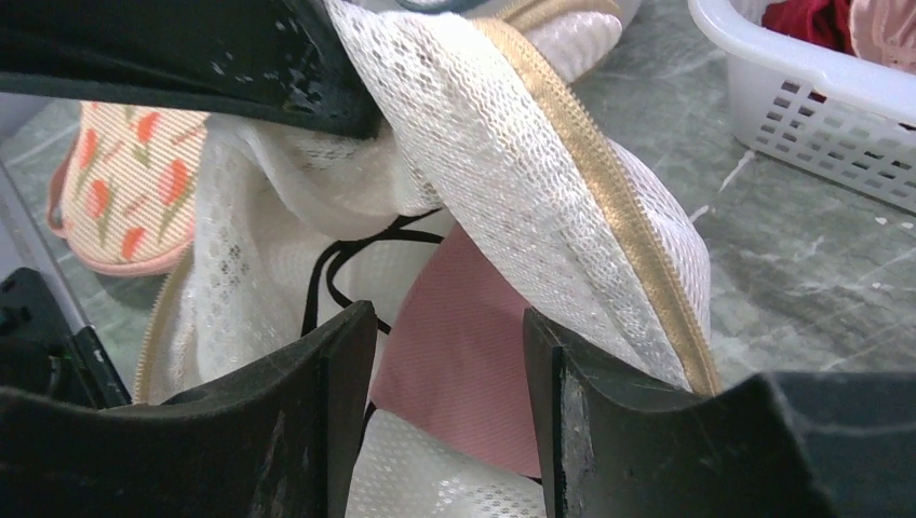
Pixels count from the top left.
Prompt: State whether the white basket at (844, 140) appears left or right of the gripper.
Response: right

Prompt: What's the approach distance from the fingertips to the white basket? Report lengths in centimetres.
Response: 8.5 centimetres

